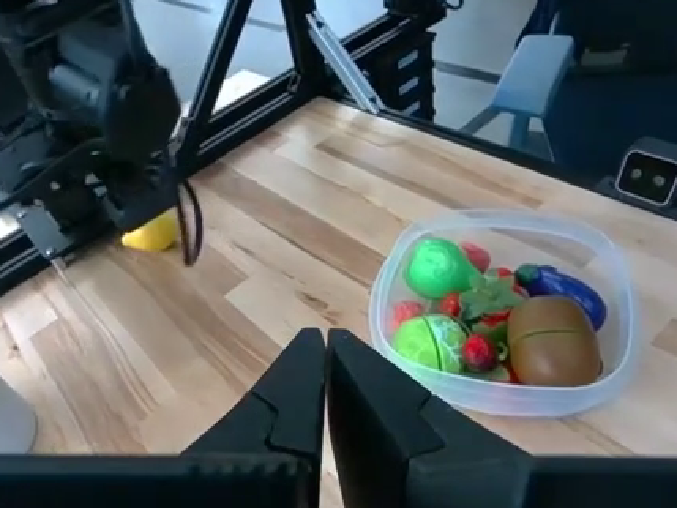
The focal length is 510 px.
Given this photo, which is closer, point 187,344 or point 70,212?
point 187,344

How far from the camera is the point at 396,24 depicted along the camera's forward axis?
2.746 feet

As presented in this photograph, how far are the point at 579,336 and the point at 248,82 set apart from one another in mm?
630

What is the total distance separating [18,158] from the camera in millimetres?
445

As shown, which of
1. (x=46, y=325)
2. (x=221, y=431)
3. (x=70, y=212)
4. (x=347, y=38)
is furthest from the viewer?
(x=347, y=38)

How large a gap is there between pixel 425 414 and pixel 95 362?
0.457m

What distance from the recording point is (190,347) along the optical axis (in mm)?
448

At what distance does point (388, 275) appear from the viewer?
1.356 ft

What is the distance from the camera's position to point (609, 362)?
367 millimetres

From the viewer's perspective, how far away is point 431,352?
352 mm

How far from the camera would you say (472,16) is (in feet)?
7.083

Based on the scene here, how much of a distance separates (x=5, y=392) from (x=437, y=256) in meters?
0.360

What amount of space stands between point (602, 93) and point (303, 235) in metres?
0.931

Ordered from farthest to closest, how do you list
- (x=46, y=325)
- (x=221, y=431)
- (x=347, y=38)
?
(x=347, y=38) > (x=46, y=325) > (x=221, y=431)

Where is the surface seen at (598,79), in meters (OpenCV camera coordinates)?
(0.556, -0.375, 1.166)

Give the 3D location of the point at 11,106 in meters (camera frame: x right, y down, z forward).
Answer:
(-0.314, -0.142, 0.463)

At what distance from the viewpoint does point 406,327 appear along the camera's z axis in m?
0.376

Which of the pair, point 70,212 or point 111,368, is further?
point 70,212

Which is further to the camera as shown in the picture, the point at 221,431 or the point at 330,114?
the point at 330,114

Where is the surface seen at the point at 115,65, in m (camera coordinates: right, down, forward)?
(-0.144, -0.122, 0.318)

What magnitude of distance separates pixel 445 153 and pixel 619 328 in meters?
0.287

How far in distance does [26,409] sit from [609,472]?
1.565 ft

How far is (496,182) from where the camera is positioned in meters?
0.552
